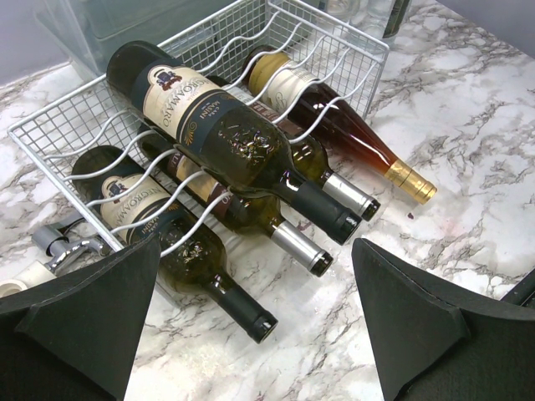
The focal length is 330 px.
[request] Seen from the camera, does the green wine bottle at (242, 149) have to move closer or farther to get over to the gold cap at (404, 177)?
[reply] Farther.
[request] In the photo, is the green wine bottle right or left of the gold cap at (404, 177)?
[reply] Left.
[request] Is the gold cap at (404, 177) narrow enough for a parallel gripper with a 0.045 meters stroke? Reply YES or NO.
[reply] YES.
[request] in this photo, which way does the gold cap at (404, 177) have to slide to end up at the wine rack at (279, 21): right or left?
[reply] Left.
